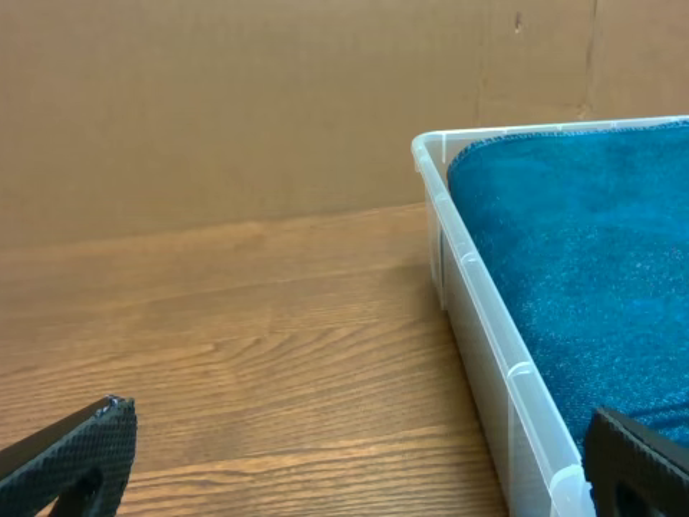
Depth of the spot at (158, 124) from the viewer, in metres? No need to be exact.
0.55 meters
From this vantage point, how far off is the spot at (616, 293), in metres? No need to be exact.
0.23 meters
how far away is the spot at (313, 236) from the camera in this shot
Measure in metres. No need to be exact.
0.57 meters
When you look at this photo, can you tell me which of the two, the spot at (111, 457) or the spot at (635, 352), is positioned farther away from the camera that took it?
The spot at (635, 352)
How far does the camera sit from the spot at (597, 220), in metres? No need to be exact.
0.28 meters
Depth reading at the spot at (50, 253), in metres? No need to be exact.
0.58 meters
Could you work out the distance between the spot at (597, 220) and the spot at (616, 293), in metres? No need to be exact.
0.07 meters
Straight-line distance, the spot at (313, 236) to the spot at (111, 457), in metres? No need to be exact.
0.48 meters
